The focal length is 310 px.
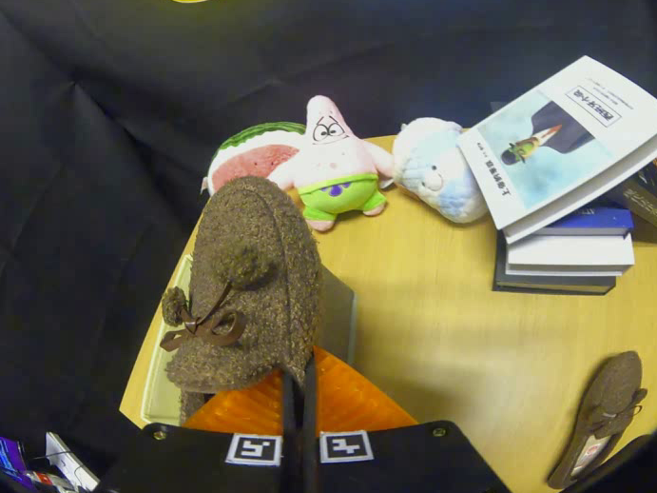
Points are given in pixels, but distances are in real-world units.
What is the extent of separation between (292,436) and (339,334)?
30.7cm

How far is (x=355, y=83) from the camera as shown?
0.572 m

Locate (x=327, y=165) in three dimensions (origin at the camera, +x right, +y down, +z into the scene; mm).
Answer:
(0, -141, 460)

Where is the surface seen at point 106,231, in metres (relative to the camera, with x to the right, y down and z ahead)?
(-0.698, -0.043, 0.805)

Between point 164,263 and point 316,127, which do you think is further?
point 164,263

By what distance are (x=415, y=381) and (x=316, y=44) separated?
0.682 metres

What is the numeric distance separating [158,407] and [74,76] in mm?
1076

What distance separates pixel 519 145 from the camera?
11.01 inches

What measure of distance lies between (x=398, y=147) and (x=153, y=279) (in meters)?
0.928

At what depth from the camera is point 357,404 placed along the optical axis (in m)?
0.093

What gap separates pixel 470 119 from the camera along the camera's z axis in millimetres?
577

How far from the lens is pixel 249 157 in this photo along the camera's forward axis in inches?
22.55

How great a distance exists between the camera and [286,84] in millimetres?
603

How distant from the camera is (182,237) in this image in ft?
3.507

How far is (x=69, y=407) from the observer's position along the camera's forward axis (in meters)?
0.590

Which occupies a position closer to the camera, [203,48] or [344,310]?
[344,310]

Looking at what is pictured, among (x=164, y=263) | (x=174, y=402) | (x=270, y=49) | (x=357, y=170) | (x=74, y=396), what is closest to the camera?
(x=174, y=402)
